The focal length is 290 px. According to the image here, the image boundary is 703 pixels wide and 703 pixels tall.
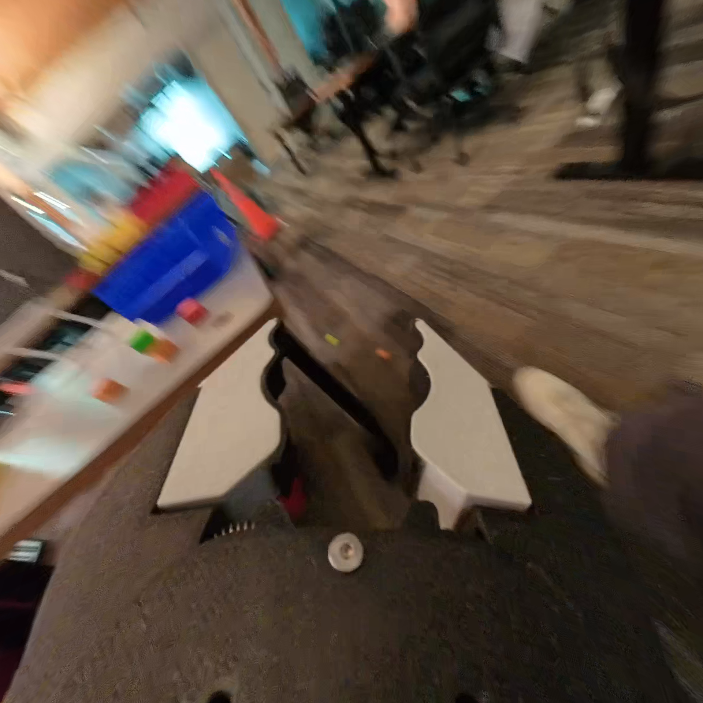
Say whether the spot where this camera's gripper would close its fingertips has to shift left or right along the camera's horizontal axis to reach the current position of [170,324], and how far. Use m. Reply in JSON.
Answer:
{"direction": "left", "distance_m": 0.336}

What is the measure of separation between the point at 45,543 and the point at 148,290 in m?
2.075

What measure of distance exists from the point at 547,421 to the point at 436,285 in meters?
0.728

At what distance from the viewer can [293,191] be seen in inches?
157.16

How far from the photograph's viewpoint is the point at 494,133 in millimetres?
1852

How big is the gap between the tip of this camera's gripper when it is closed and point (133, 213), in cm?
215.0

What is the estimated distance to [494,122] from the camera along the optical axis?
1.945m

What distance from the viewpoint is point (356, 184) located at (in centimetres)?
269.5

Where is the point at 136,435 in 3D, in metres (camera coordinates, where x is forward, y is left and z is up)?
(0.370, 0.270, -0.106)

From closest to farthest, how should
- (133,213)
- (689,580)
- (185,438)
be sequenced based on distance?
(185,438) < (689,580) < (133,213)

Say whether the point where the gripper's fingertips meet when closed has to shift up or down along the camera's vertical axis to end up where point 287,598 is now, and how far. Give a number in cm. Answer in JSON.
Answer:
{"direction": "down", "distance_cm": 5.2}

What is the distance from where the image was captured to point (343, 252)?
1.955 metres

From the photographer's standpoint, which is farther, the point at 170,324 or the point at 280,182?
the point at 280,182

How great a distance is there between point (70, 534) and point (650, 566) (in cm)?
240.3

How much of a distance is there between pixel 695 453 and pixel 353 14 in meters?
2.828

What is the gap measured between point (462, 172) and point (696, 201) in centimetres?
113.8

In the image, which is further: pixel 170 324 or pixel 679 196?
pixel 679 196

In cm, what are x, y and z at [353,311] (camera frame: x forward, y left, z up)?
(147.0, -0.8, 20.2)

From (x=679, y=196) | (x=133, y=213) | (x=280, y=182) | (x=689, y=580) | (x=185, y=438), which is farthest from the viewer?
(x=280, y=182)

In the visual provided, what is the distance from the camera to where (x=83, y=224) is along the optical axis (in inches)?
156.02

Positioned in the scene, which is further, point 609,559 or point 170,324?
point 170,324

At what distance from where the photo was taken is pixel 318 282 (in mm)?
1867

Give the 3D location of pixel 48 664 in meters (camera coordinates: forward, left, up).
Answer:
(0.042, 0.043, -0.044)

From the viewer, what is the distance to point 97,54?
16.164 ft

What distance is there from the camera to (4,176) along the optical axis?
466.1 cm

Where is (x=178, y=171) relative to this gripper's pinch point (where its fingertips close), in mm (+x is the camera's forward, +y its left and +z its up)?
(1558, 1004, 1032)
